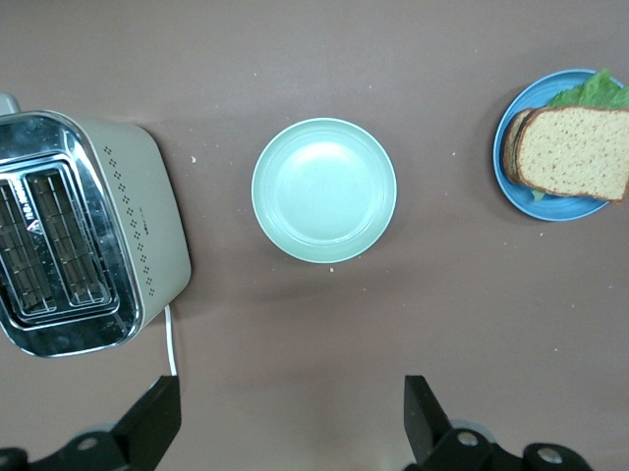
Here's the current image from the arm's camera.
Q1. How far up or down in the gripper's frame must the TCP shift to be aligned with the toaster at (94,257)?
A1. 2.5cm up

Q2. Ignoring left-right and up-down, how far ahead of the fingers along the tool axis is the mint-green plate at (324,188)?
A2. 38.5cm

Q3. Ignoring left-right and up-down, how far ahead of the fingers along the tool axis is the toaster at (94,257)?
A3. 21.7cm

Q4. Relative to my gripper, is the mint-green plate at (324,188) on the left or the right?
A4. Right

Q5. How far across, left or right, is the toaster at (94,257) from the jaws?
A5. 21.3cm to the left

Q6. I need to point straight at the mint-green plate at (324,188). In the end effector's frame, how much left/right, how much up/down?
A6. 2.0cm to the right, 10.1cm up

